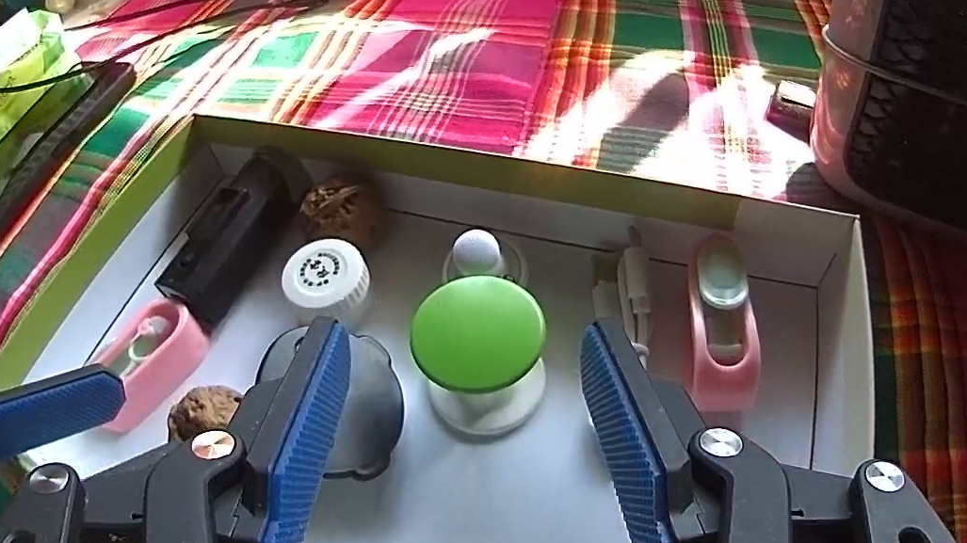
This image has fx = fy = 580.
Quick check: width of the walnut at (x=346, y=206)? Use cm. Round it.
around 3 cm
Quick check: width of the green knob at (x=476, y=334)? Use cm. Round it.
around 3 cm
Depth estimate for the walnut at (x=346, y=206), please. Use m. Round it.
around 0.19 m
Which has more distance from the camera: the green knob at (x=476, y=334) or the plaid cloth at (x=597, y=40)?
the plaid cloth
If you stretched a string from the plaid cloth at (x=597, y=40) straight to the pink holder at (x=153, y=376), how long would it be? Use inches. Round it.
around 10 in
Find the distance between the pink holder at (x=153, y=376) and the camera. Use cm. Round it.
around 16 cm
